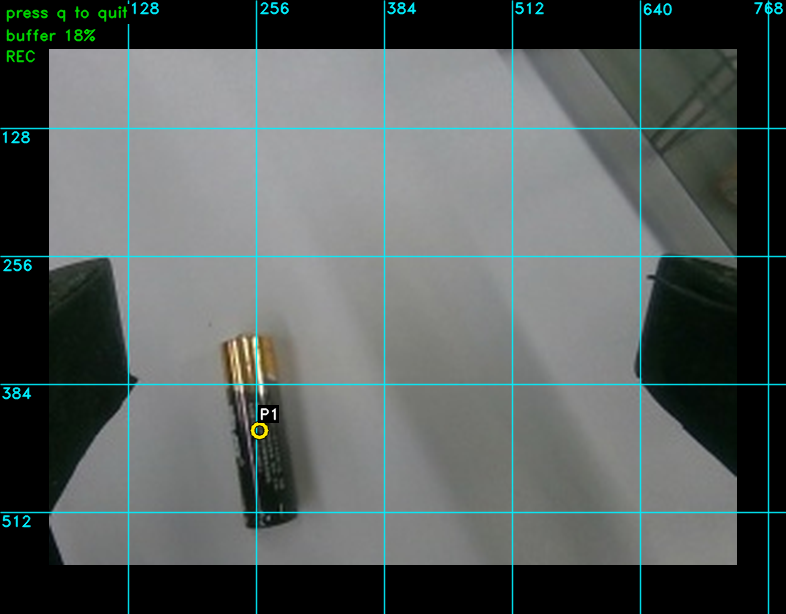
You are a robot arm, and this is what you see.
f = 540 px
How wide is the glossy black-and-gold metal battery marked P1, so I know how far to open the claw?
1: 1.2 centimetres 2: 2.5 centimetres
1

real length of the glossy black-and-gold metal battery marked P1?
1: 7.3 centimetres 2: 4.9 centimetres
2

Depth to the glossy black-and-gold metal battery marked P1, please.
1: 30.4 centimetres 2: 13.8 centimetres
2

